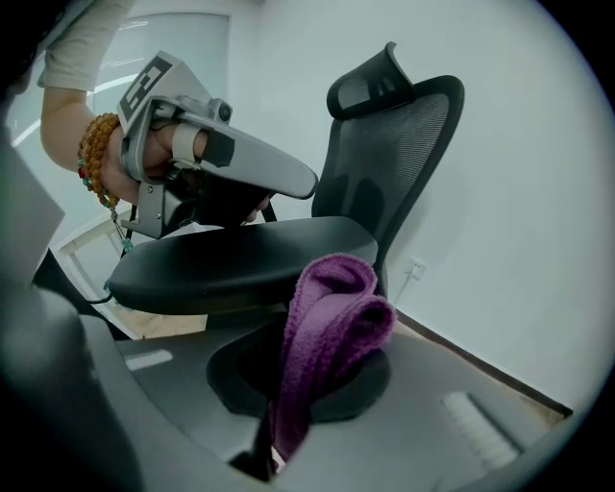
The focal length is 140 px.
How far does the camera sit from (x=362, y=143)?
0.394 meters

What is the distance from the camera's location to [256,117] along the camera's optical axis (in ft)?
3.620

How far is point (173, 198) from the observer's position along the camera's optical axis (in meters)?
0.088

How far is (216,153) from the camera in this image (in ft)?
0.237

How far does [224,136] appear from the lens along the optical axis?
69mm

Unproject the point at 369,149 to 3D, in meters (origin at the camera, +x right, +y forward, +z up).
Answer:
(0.189, 0.366, 0.271)

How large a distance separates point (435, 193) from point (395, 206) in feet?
1.176

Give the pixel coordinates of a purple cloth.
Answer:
[332, 322]

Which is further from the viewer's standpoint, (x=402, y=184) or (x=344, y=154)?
(x=344, y=154)

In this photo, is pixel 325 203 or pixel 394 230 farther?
pixel 325 203

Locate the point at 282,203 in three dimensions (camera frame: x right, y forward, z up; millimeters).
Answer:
(-208, 1339, 362)

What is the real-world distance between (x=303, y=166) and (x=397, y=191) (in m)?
0.289

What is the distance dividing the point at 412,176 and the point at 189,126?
0.352 m

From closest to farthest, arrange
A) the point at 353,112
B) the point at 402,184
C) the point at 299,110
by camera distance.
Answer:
the point at 402,184
the point at 353,112
the point at 299,110

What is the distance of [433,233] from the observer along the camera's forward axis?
488 millimetres

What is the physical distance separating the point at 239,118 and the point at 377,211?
4.914 ft

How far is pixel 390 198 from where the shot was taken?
0.297 m

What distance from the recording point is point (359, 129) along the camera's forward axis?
1.325 feet

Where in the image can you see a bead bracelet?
(94, 153)
